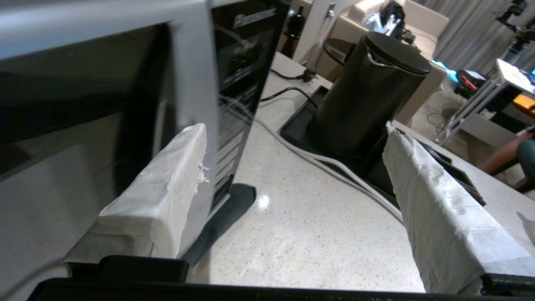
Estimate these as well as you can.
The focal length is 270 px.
Along whichever side is longest, how long is the black cylindrical kettle at pixel 368,92 (m)? Answer: 0.216 metres
Is the width of the black cylindrical kettle at pixel 368,92 above 0.15 metres? Reply YES or NO. Answer: NO
The black cylindrical kettle at pixel 368,92 vs the dark tray at pixel 301,126, which is nearer the lens? Answer: the black cylindrical kettle
Tell me how far it is between the black cylindrical kettle at pixel 368,92 and the dark tray at pixel 301,126. In m, please. Answer: 0.152 metres
